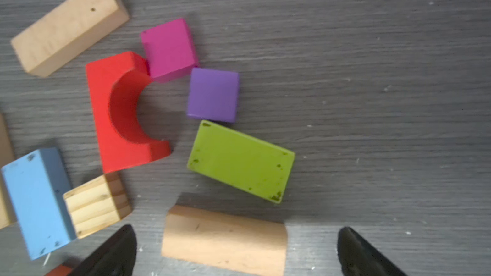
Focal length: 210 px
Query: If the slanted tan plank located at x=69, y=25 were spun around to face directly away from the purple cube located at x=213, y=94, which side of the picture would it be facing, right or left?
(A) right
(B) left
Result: B
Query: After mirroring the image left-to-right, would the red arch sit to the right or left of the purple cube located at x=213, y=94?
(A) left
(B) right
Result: B
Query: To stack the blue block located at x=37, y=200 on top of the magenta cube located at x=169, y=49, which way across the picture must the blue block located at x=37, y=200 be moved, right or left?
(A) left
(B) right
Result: B
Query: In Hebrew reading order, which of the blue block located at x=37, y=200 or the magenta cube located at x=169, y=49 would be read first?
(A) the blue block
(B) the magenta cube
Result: B
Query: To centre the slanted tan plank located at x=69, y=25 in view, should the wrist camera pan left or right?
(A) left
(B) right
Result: A
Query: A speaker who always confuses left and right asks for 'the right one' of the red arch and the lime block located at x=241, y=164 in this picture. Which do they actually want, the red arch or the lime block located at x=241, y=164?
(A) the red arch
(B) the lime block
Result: A
